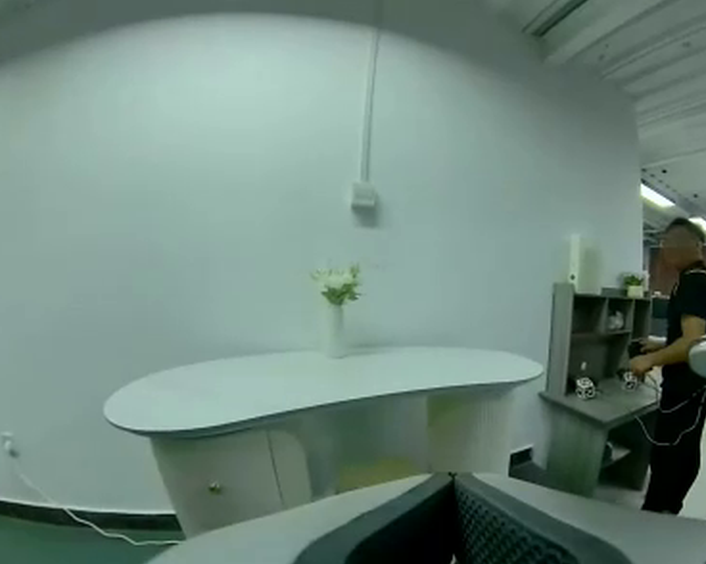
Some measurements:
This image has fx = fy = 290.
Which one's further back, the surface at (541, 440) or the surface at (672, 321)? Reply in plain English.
The surface at (541, 440) is more distant.
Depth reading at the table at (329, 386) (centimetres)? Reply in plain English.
The camera is 66.0 cm from the table at (329, 386).
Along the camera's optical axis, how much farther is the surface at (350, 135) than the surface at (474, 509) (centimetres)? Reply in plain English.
That's about 102.9 cm.
